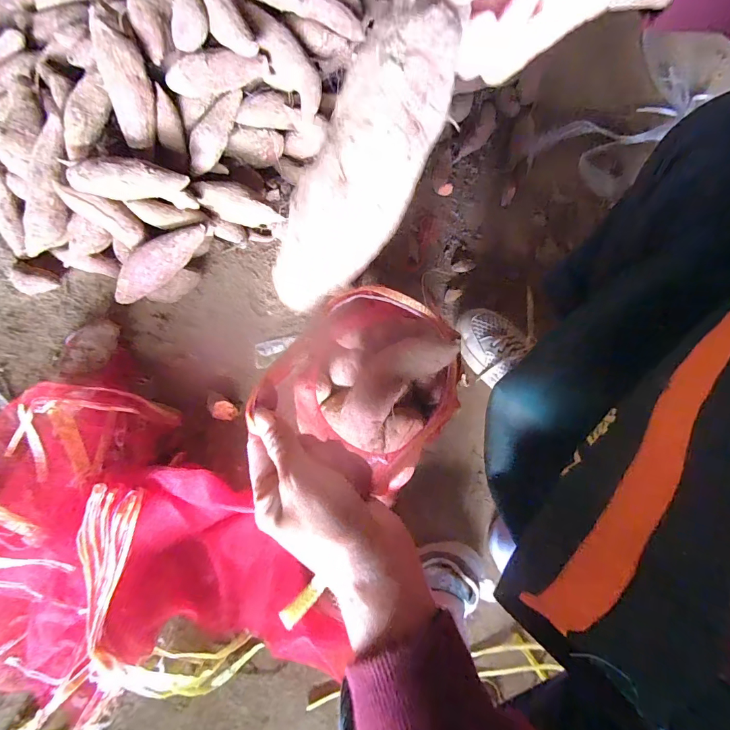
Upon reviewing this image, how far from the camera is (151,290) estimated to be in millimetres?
642

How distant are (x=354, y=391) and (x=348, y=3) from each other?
0.665 m

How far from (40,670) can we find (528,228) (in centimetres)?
97.2

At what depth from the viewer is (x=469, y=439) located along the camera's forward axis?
0.646 metres

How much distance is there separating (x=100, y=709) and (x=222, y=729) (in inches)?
6.30

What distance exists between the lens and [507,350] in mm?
611

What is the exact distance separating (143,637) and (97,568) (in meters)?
0.114

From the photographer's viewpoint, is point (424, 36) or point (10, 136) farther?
point (10, 136)

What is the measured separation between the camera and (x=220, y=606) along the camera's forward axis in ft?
1.834

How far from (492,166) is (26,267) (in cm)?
84.6

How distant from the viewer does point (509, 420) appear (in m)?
0.499

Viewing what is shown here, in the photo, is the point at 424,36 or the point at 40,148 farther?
the point at 40,148

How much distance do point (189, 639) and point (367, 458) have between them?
464 millimetres

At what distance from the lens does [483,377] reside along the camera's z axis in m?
0.647

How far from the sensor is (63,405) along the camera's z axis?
1.914 ft

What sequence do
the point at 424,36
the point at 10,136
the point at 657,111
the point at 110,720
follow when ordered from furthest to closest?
1. the point at 657,111
2. the point at 10,136
3. the point at 110,720
4. the point at 424,36

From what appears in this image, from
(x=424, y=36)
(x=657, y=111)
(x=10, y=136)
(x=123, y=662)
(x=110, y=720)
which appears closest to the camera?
(x=424, y=36)

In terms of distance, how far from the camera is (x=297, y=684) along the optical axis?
555 mm

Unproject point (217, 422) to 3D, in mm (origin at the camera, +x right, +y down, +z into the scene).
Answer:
(-234, 93, 632)

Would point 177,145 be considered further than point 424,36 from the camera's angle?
Yes

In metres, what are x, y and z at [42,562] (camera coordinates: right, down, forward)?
(-0.391, 0.241, 0.483)

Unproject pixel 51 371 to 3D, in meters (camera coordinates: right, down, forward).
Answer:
(-0.518, 0.011, 0.657)

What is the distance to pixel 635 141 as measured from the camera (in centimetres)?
75.5
